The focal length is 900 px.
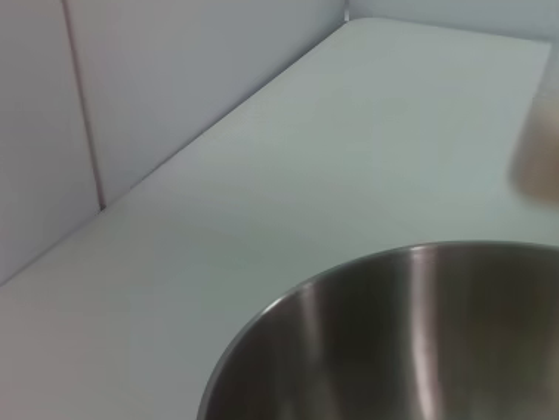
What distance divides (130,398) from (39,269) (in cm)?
13.4

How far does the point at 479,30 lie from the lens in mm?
842

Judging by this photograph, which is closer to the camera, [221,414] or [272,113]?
[221,414]

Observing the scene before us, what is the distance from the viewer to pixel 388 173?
24.62 inches

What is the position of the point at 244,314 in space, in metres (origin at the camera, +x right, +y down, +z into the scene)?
(-0.019, 0.058, 0.500)

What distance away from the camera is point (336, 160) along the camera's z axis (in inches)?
25.41

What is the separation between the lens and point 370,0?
2.879ft

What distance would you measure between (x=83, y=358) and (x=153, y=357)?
36mm

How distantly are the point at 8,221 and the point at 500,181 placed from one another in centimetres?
31.7

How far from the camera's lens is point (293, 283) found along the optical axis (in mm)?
522

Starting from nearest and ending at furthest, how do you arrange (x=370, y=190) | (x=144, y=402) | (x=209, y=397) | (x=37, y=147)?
(x=209, y=397) < (x=144, y=402) < (x=37, y=147) < (x=370, y=190)

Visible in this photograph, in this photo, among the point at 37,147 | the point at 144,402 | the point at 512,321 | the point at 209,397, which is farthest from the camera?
the point at 37,147

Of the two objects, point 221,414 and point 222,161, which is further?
point 222,161

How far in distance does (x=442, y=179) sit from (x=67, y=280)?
0.843 ft

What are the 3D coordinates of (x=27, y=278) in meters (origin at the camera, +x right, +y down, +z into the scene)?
(-0.147, 0.041, 0.538)

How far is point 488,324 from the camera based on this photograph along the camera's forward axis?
39.3 centimetres

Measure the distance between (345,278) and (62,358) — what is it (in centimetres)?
17.9

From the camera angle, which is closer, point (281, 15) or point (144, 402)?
point (144, 402)

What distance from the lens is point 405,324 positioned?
39.0 centimetres

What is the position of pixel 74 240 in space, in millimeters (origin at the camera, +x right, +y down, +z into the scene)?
(-127, 19, 571)

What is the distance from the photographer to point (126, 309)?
0.508 meters

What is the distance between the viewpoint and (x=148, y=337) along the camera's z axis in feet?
1.595

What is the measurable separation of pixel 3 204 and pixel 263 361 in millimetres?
232
